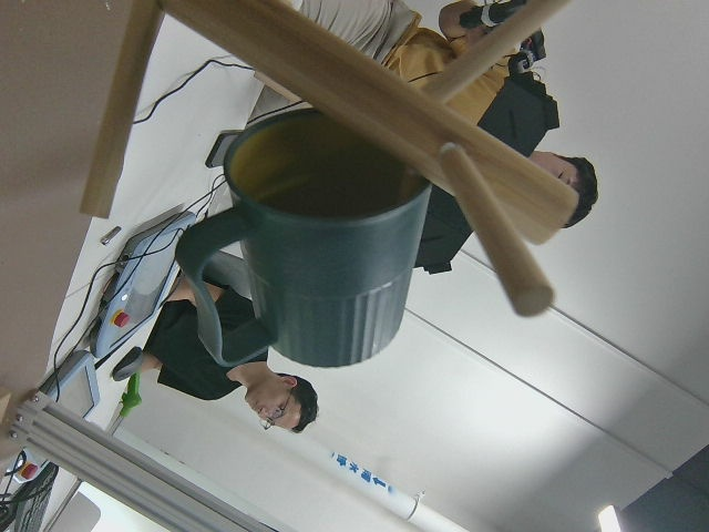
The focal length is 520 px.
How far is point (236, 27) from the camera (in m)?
0.18
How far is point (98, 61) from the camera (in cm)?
38.0
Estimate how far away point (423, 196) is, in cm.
17.8
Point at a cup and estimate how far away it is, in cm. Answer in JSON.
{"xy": [284, 169], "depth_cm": 20.5}
